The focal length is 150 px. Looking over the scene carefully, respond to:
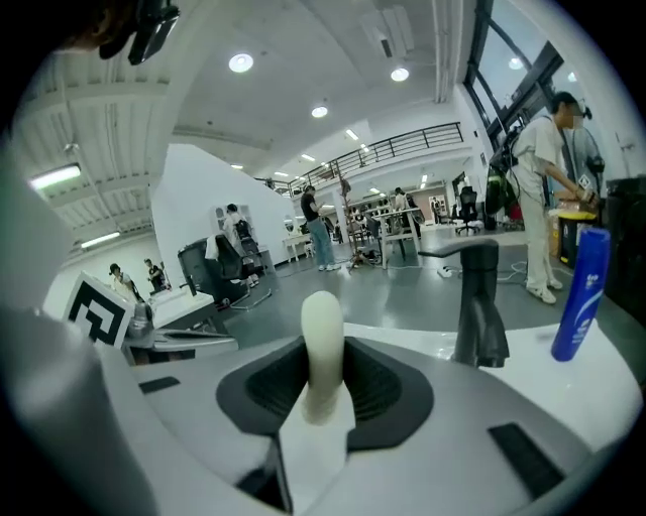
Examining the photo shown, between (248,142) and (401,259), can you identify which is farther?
(248,142)

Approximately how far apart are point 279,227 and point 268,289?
265.4 centimetres

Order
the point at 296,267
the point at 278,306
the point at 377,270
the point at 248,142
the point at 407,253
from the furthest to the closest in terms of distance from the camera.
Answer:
the point at 248,142 → the point at 296,267 → the point at 407,253 → the point at 377,270 → the point at 278,306

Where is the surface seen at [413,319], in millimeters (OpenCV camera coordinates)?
(640, 433, 999)

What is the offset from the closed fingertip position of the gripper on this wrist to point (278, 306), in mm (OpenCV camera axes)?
(-573, 494, 1640)

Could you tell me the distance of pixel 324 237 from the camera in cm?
263.7

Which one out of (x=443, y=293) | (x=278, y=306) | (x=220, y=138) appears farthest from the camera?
(x=220, y=138)

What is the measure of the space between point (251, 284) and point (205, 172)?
2.791m

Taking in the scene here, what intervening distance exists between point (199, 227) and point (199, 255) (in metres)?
1.183

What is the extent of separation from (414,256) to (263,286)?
8.850ft

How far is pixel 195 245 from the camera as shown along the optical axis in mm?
1756

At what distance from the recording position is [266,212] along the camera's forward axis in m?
4.176

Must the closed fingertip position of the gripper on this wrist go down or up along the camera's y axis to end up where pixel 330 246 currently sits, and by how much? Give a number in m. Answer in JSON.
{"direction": "up", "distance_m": 0.320}

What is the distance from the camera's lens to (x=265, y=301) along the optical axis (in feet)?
6.427

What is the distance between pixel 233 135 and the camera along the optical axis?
4.718 meters

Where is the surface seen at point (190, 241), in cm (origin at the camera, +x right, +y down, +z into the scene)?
(-252.8, -37.3, 227.5)

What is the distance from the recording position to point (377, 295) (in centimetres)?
148.4

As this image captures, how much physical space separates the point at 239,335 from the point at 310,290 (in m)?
1.024

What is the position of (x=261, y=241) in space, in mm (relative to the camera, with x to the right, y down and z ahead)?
(-1744, -542, 3930)

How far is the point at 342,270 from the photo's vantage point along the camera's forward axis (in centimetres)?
256.5

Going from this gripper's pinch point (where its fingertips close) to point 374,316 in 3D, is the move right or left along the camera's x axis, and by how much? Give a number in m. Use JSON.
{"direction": "right", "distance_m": 0.401}

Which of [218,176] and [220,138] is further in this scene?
[220,138]

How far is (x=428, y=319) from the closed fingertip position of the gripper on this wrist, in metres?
1.174

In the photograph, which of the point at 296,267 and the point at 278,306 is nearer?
the point at 278,306

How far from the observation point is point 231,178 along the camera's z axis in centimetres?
324.3

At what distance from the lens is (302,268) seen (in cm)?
341.0

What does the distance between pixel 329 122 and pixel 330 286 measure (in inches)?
263.35
